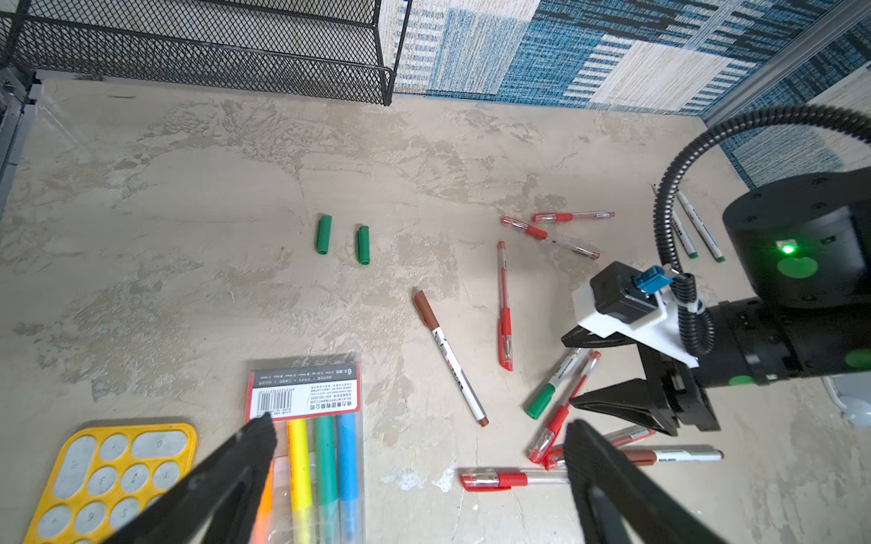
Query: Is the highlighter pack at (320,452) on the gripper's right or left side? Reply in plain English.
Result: For alignment with the highlighter pack at (320,452), the direction of travel is left.
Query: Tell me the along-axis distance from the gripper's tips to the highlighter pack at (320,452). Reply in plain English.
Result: Only counting the approach direction, the highlighter pack at (320,452) is forward of the fingertip plane by 9.5 centimetres.
